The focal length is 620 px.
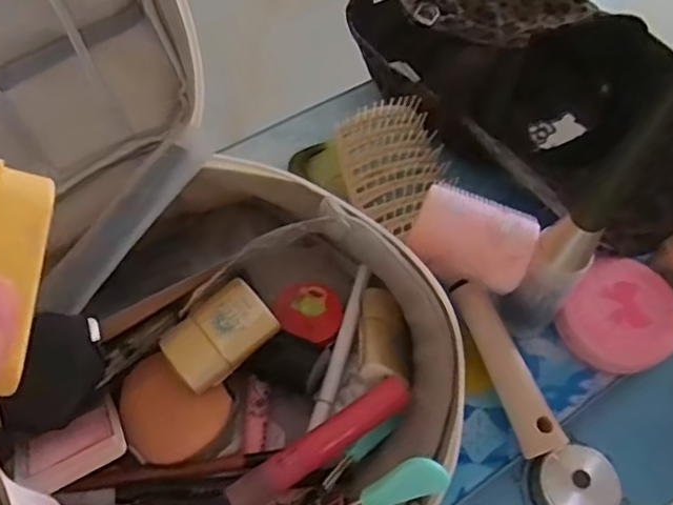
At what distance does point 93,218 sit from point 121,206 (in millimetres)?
16

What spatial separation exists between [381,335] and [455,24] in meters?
0.257

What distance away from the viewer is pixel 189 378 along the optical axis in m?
0.304

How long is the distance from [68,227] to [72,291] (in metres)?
0.037

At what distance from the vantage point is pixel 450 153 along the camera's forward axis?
17.10 inches

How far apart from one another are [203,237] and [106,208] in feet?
0.252

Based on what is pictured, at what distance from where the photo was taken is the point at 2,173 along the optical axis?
0.674 ft

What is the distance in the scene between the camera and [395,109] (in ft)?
1.380

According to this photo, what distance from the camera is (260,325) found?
12.36 inches

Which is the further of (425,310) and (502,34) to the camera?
(502,34)

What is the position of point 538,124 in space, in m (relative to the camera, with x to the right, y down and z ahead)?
(0.152, -0.096, 0.467)

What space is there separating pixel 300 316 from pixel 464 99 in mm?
215

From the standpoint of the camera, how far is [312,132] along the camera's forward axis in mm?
462

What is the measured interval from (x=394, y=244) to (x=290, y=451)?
0.117 meters

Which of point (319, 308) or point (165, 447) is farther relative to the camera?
point (319, 308)

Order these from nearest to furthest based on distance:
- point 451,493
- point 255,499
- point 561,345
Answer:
point 255,499, point 451,493, point 561,345

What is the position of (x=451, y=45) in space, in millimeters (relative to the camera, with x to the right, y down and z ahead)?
(85, -153, 458)

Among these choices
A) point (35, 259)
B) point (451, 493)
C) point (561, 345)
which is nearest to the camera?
point (35, 259)

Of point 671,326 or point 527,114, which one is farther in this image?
point 527,114

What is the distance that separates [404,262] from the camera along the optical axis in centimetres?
31.7

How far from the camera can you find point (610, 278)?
15.11 inches

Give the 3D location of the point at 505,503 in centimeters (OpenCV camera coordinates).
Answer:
(9.5, 14.1, 34.8)

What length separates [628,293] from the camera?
383mm
